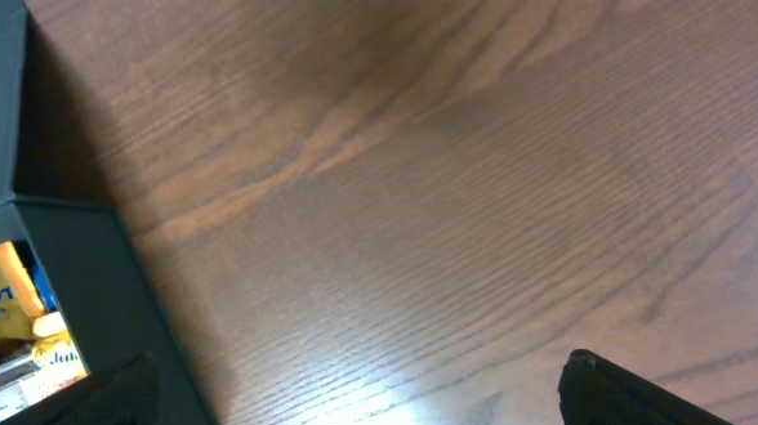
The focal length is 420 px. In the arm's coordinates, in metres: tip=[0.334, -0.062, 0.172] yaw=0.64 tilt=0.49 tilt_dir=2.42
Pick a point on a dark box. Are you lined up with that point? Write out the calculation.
Dark box: at (72, 233)
Spot straight below the gripper: (385, 297)
Error right in the image ≈ -0.184 m
Error up in the image ≈ 0.039 m
Image right, in the arm's axes = (cos(yaw), sin(yaw)) = (cos(0.64), sin(0.64)) = (0.802, 0.597)
Image up, in the arm's axes = (-sin(yaw), cos(yaw)) = (-0.597, 0.802)
Move = error right × image right + error up × image up = -0.184 × (0.802, 0.597) + 0.039 × (-0.597, 0.802) = (-0.171, -0.079) m
New position = tip + move = (0.334, -0.062) + (-0.171, -0.079) = (0.163, -0.141) m
Distance to move = √((-0.171)² + (-0.079)²) = 0.188 m
Lined up (within 0.02 m)? 0.188 ≥ 0.02, so no
